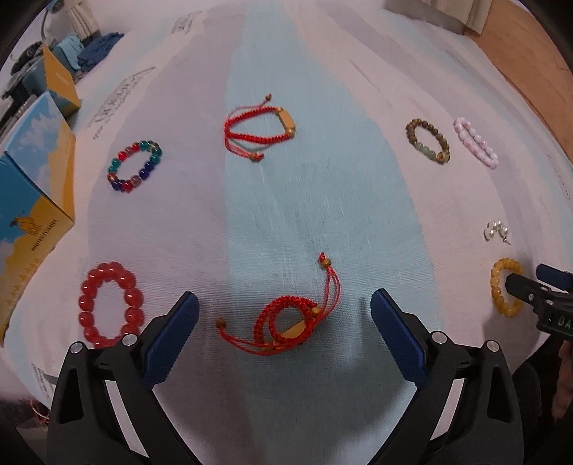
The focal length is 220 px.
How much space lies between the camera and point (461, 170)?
0.174 m

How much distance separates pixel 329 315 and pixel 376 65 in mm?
406

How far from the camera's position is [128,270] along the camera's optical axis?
0.133 meters

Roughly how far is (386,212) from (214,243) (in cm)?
12.6

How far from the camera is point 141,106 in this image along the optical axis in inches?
8.88

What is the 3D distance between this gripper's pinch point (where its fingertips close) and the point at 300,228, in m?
0.045

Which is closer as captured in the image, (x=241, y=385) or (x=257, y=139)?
(x=241, y=385)

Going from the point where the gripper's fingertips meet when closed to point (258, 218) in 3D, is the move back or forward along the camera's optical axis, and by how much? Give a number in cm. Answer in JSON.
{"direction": "forward", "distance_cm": 2.0}

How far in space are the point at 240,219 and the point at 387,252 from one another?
0.346ft

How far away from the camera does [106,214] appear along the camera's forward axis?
151 mm

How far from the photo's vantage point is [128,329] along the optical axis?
0.375 ft

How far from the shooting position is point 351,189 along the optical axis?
160 millimetres

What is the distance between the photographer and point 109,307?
0.401 feet

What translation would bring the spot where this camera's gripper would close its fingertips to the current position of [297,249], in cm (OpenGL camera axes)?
(0.8, 2.5, -1.2)

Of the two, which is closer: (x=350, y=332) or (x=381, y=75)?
(x=350, y=332)

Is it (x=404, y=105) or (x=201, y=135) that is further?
(x=404, y=105)

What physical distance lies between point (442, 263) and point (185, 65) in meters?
0.481

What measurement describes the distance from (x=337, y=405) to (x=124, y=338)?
124 mm

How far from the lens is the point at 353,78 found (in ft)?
0.790

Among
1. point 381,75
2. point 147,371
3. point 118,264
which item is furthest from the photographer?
point 381,75

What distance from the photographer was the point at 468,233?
14.8cm

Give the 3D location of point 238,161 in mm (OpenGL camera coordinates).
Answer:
(-37, 59, -170)

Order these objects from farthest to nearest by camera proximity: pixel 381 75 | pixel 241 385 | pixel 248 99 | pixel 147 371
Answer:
1. pixel 381 75
2. pixel 248 99
3. pixel 241 385
4. pixel 147 371

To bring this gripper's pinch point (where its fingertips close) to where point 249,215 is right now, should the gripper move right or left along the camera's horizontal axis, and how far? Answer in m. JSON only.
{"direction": "left", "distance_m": 0.024}

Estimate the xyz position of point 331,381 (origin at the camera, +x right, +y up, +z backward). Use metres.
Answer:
(0.029, -0.090, -0.112)

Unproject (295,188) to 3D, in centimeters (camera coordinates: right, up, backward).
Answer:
(0.8, 3.4, -16.0)

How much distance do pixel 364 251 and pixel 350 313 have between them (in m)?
0.043
